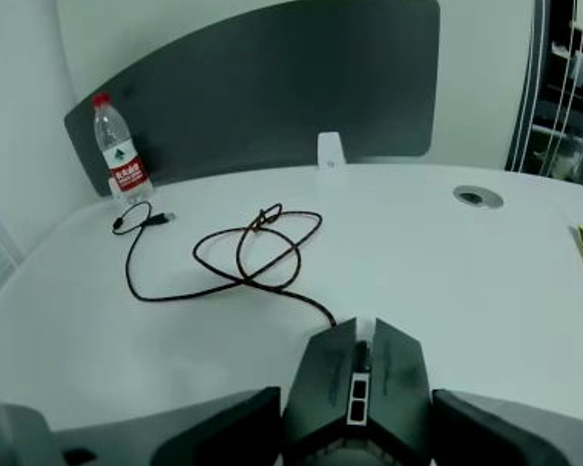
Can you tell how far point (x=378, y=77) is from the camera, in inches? I'd say 11.3 in.
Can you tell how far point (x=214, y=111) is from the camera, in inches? I'd say 15.3 in.
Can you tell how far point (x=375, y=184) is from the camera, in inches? I'd say 12.0 in.
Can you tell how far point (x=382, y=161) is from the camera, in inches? I'd say 15.0 in.
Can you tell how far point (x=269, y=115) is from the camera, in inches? I'd say 14.5 in.
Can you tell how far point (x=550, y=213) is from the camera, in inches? I'd say 7.1 in.
